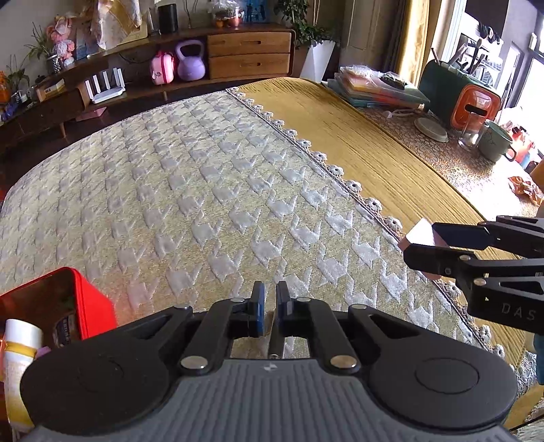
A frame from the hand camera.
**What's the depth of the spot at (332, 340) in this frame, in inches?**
2.8in from the camera.

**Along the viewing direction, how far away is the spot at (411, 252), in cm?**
14.9cm, roughly.

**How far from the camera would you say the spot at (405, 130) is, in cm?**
That's 42.4cm.

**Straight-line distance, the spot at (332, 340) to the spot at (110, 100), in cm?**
The distance is about 176.5cm.

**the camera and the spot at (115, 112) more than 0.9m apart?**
yes

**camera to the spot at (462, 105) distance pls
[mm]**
I'd estimate 383mm.

